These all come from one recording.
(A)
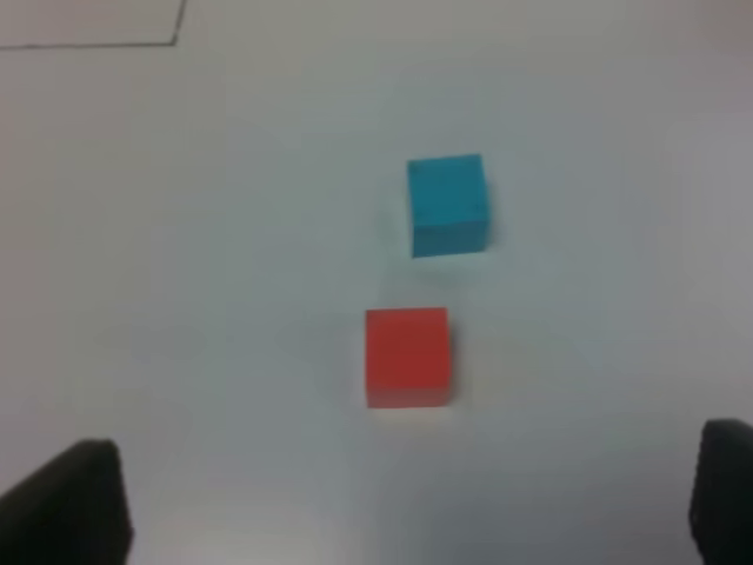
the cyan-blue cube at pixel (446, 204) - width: 41 millimetres
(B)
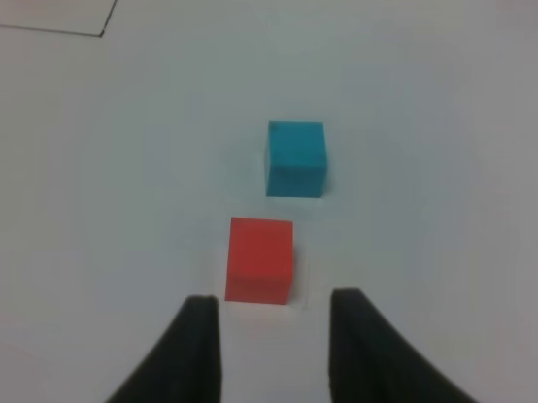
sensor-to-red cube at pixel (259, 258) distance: 362 millimetres
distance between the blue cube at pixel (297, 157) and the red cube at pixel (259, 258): 84 millimetres
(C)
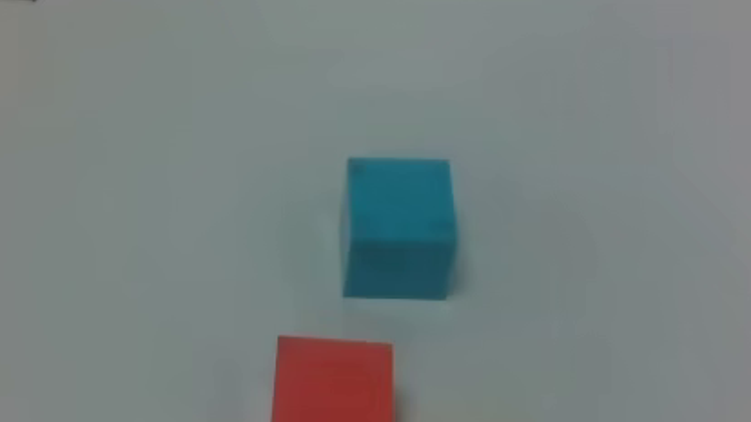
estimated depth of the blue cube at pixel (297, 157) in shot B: 410 millimetres
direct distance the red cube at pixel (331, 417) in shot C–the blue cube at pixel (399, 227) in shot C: 84 millimetres
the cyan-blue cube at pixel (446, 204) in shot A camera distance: 370 millimetres
